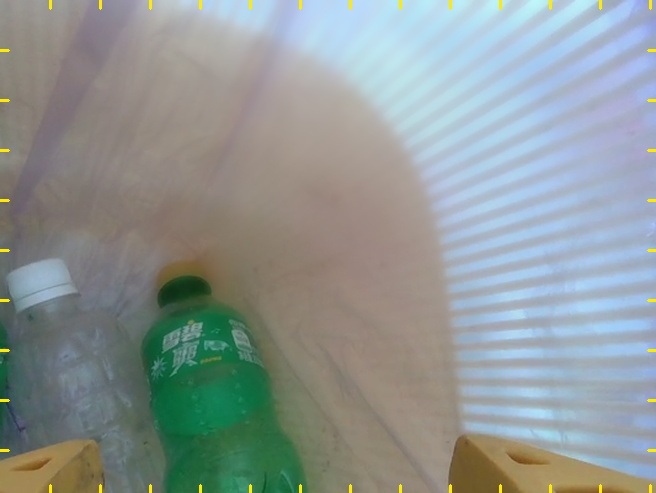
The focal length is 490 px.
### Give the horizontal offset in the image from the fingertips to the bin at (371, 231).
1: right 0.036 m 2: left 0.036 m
1

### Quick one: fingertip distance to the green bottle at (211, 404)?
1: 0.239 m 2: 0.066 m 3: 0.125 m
3

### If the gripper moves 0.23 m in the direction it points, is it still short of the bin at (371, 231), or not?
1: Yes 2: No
2

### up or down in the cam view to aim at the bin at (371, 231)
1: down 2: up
2

